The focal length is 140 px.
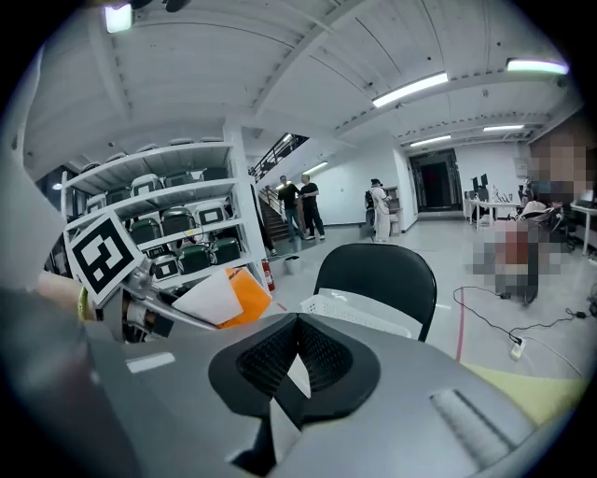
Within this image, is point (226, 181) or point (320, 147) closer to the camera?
point (226, 181)

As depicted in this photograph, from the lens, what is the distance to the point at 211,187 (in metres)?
1.233

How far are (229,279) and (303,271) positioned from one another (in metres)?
2.262

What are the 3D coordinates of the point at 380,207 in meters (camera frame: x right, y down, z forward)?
(1.820, -0.797, 2.860)

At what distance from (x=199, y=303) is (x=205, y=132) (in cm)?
296.4

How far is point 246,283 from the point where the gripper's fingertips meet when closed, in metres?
0.087

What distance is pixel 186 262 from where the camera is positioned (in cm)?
113.2

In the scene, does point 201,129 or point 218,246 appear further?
point 201,129

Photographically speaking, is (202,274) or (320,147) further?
(320,147)

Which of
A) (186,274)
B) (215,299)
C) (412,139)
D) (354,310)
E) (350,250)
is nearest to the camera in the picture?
(215,299)

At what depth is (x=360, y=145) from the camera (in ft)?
11.586

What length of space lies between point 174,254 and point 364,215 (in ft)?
14.794

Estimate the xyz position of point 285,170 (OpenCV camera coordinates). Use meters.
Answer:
(-0.508, -2.884, 5.208)

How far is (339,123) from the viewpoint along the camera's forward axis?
8.467ft

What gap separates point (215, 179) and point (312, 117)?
95.32 inches

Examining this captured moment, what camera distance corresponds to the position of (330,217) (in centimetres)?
517.0

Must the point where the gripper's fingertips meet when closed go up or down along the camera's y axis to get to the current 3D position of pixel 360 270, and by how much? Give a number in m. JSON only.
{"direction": "down", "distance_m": 0.043}

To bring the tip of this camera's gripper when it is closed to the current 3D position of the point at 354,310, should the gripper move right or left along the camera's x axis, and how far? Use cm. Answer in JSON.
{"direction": "right", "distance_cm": 18.1}

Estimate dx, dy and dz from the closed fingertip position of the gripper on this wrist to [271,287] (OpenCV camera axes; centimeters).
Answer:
(-36.6, 55.5, 179.2)

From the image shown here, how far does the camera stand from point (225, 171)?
4.416ft

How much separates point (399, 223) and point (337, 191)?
2312mm

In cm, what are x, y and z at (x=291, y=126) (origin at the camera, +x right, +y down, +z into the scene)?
(-14.1, -227.0, 228.5)

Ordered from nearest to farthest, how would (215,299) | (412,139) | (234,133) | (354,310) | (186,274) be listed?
(215,299) < (354,310) < (186,274) < (234,133) < (412,139)

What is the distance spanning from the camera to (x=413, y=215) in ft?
13.081

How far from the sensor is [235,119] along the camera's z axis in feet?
5.237

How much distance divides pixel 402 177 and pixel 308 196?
112.11 inches

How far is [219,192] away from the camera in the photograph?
5.089 ft
